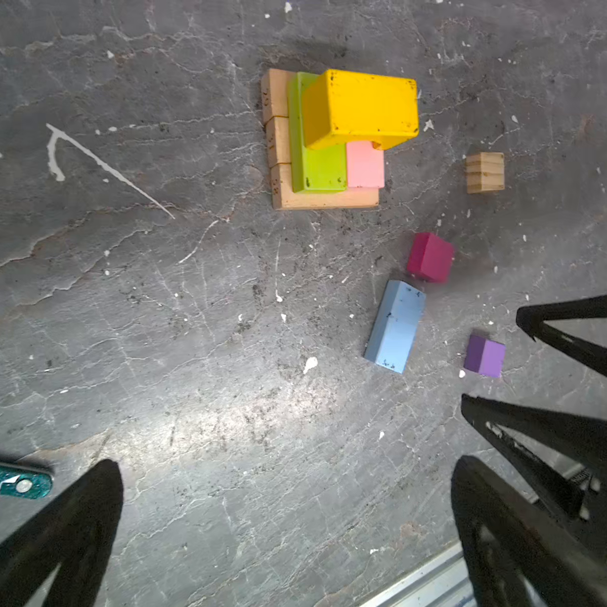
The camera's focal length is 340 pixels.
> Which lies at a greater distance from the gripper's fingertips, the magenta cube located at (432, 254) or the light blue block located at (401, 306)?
magenta cube
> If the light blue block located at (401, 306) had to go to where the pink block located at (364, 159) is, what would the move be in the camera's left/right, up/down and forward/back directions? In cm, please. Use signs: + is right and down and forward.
[-3.7, -8.8, -4.2]
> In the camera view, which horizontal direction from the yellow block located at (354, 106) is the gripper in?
left
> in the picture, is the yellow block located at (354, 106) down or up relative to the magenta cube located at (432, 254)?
up
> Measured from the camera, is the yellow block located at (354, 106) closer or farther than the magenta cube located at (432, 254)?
closer
